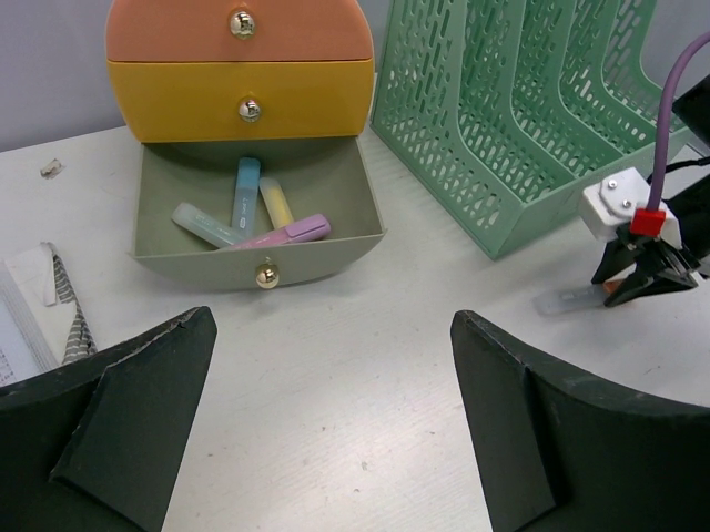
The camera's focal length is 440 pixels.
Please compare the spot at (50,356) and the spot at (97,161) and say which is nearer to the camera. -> The spot at (50,356) is closest.
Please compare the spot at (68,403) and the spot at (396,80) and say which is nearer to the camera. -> The spot at (68,403) is closest.
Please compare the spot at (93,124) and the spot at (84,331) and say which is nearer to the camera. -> The spot at (84,331) is closest.
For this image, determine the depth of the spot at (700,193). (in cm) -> About 34.5 centimeters from the camera.
